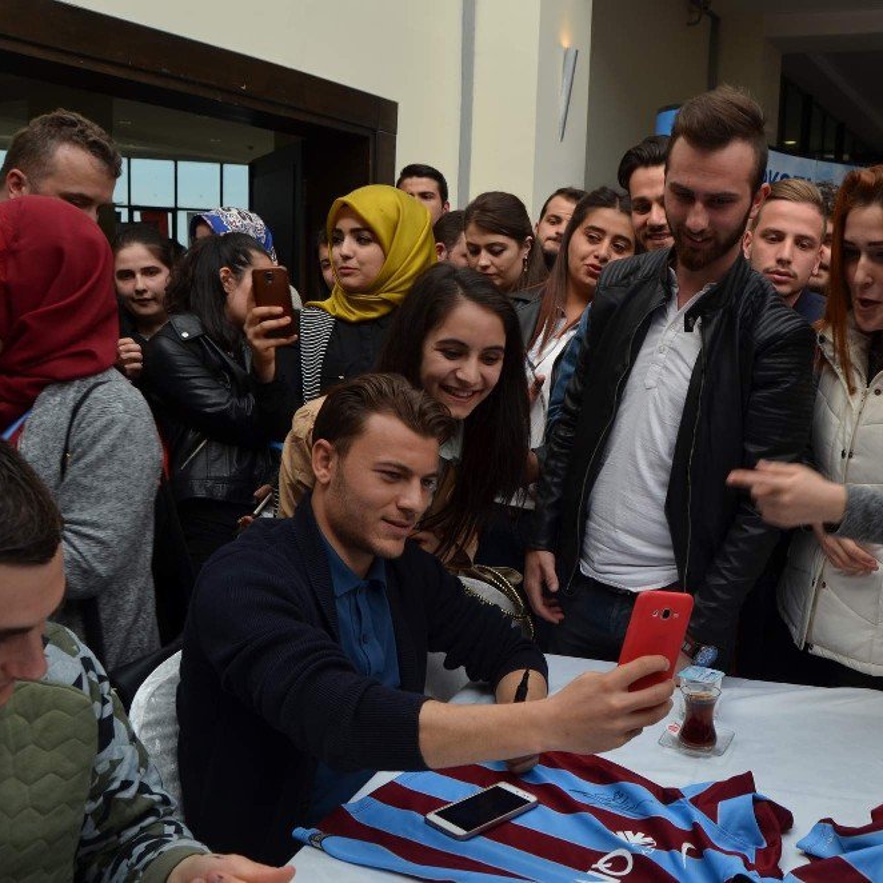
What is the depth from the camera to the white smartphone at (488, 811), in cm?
146.9
